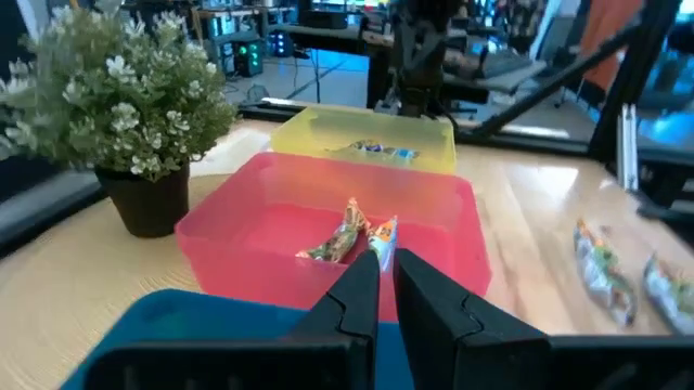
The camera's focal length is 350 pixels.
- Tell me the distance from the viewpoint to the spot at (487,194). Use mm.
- 527 millimetres
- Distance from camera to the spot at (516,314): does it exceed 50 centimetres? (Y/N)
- N
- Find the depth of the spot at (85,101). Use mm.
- 281 millimetres
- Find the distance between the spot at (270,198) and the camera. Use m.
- 0.45 metres
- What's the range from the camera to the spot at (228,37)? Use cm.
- 390 centimetres
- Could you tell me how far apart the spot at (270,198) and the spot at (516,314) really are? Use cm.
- 31 centimetres
